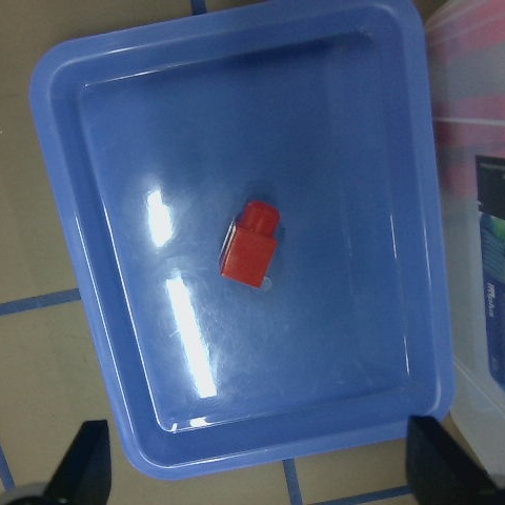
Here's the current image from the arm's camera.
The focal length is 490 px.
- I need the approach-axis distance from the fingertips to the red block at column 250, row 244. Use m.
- About 0.187m.
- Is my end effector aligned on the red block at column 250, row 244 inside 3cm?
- No.
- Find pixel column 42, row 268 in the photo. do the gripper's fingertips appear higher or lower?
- Lower.
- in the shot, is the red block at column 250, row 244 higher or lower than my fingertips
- Higher.
